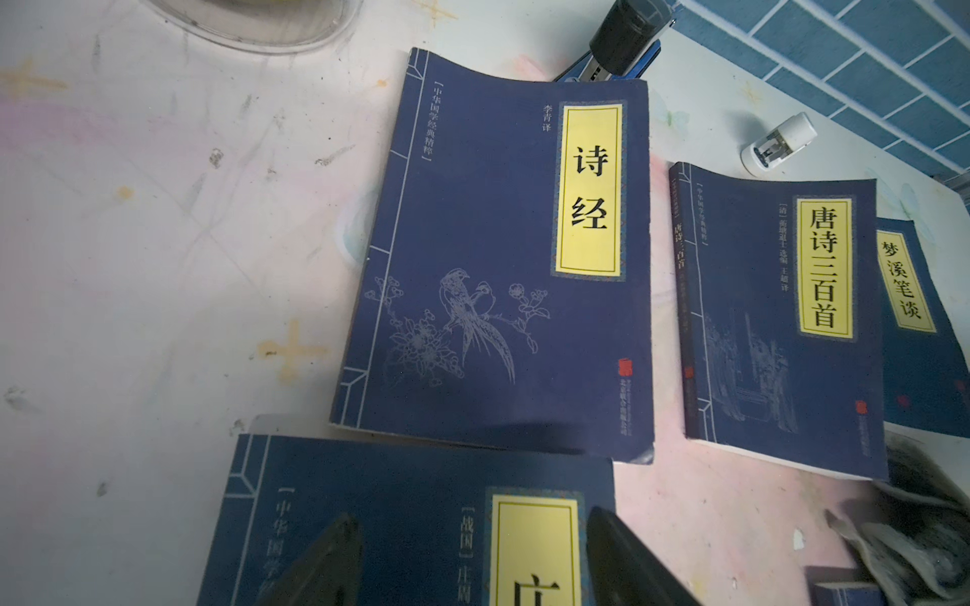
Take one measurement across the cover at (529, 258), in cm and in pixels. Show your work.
Real size ≈ 12.7 cm
Edges: (371, 236), (649, 276)
Apparent size = sqrt((649 - 371)^2 + (276 - 236)^2) = 281 px
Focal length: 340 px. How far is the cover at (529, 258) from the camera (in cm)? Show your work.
Depth = focal length * real size / apparent size = 340 * 12.7 / 281 = 15.4 cm
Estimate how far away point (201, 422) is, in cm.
11.5
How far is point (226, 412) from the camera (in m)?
0.118
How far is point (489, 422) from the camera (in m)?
0.137
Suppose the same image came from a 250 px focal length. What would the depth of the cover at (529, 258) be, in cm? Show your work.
Depth = focal length * real size / apparent size = 250 * 12.7 / 281 = 11.3 cm
